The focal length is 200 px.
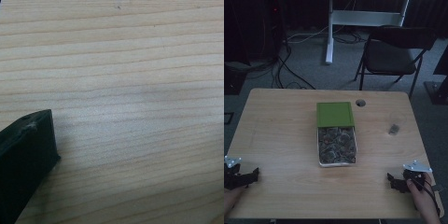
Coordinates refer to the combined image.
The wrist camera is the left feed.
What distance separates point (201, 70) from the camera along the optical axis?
0.374ft

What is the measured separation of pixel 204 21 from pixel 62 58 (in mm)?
96

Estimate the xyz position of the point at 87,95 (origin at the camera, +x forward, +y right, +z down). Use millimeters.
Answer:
(116, -13, -9)

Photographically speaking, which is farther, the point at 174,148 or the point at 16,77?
the point at 16,77

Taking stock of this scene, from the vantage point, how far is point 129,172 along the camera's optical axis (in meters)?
0.10

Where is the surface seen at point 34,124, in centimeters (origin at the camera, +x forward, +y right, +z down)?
(7.5, -2.7, 0.4)

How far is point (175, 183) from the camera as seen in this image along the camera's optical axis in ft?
0.30

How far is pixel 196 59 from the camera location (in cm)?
11.7

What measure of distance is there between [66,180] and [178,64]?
0.09 meters

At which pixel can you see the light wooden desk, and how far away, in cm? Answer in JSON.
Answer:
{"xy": [161, 70], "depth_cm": 11.7}

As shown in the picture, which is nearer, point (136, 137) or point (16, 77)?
point (136, 137)

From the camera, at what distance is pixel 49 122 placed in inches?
3.29

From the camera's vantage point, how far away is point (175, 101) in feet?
0.35

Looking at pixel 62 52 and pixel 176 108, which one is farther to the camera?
pixel 62 52

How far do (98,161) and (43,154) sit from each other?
3.0 centimetres

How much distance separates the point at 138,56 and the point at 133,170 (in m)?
0.07

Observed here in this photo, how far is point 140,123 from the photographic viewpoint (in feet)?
0.35

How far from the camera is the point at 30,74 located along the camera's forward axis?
0.415 ft
